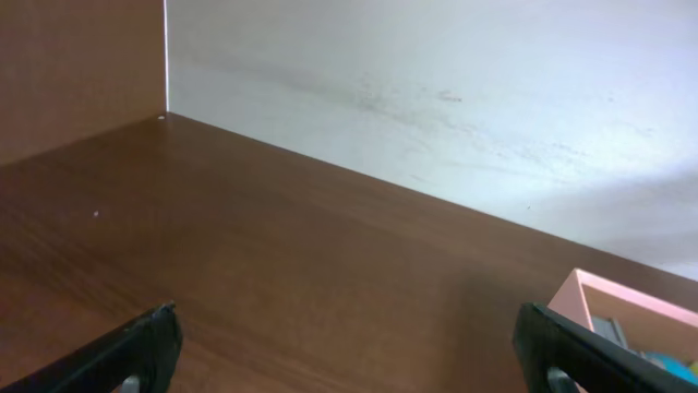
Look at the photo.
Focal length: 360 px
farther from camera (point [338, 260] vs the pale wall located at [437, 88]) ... pale wall located at [437, 88]
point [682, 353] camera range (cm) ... 33
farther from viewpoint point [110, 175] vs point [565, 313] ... point [110, 175]
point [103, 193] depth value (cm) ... 45
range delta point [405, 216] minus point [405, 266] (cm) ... 10
